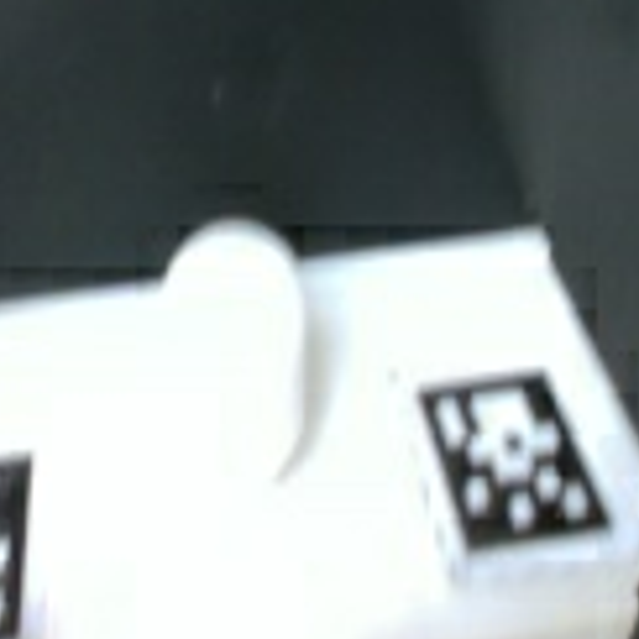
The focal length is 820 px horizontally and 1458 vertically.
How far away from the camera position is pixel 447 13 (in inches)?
4.96

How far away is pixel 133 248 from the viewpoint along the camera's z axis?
0.127m

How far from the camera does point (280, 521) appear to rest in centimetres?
11.0

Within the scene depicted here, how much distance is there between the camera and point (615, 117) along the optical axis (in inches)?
5.48

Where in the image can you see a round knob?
[238, 322]

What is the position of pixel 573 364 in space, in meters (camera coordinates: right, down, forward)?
(0.037, 0.003, 0.128)

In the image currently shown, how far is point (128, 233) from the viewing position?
0.125 metres

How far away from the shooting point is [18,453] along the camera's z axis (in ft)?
0.359

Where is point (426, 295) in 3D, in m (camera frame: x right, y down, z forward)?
(0.017, -0.002, 0.132)

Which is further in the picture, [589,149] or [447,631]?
[589,149]

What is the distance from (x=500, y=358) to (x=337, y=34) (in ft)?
0.119

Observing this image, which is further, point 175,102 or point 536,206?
point 536,206

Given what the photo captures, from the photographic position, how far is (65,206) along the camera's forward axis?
0.122m

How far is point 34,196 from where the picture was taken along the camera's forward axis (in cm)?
12.0

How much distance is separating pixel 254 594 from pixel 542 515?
0.038m

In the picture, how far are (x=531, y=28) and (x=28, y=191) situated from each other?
78 mm

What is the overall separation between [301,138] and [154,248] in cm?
2.5
